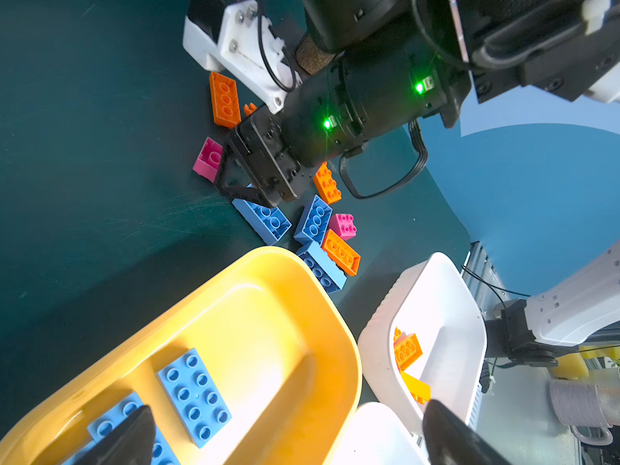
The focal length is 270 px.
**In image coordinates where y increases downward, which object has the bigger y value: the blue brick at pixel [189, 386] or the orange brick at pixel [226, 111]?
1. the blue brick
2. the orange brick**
1

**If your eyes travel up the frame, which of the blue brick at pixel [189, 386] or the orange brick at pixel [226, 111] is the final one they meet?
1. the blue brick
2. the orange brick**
2

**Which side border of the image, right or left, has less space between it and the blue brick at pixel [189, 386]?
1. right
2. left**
2

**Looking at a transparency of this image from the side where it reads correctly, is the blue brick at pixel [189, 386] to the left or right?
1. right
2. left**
2

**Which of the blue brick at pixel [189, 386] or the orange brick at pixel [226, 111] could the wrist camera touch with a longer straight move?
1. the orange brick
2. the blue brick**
1

